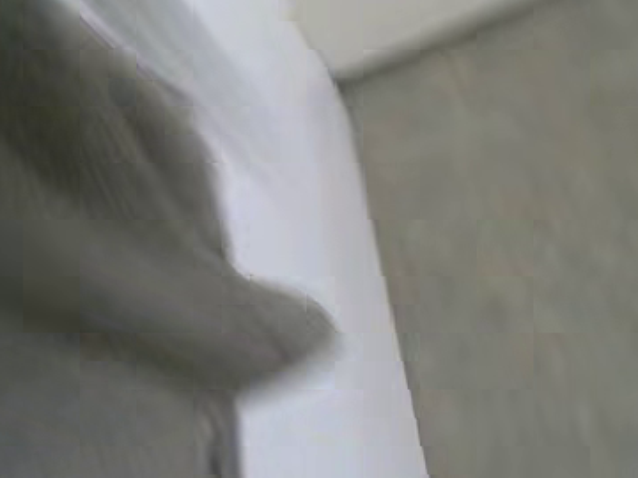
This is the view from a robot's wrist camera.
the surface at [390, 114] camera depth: 84.5 centimeters
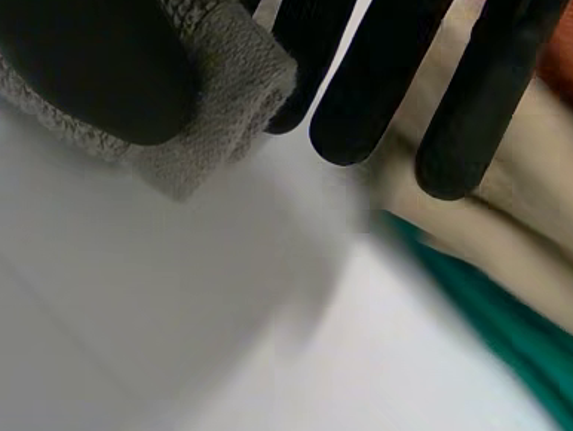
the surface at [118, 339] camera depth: 13.6 centimeters
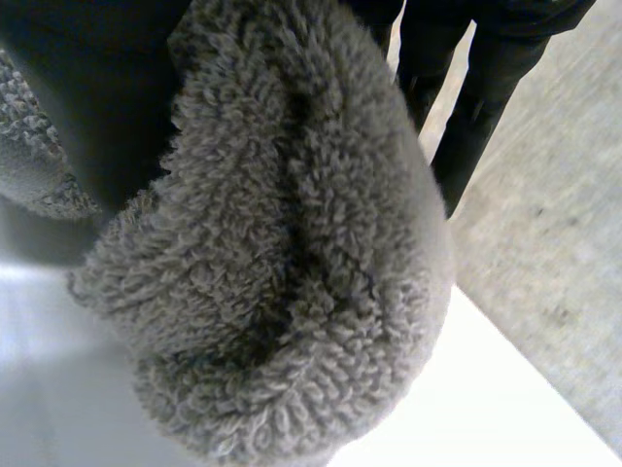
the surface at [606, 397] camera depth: 45.5 centimeters
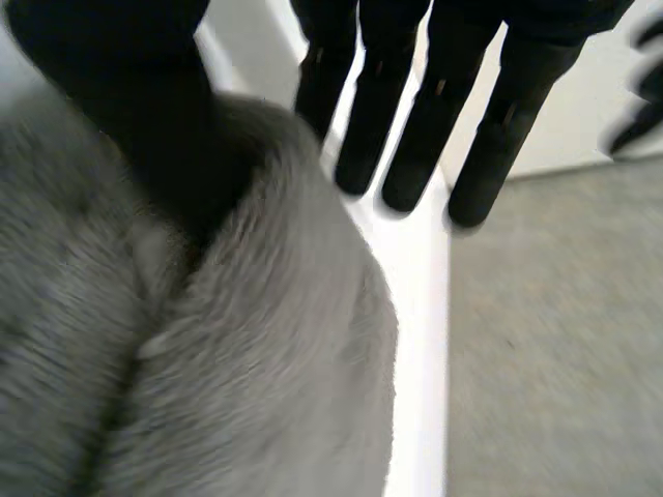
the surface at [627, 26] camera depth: 60.1 centimeters
